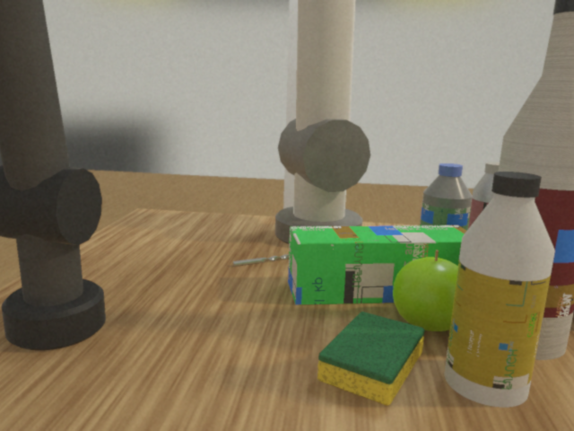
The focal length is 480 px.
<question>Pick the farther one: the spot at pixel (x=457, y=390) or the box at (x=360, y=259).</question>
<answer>I'd go with the box at (x=360, y=259).</answer>
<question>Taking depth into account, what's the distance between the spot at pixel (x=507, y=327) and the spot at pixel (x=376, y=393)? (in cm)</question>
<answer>Straight line: 10.4 cm.</answer>
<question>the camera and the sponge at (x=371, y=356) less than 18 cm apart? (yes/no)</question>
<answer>no</answer>
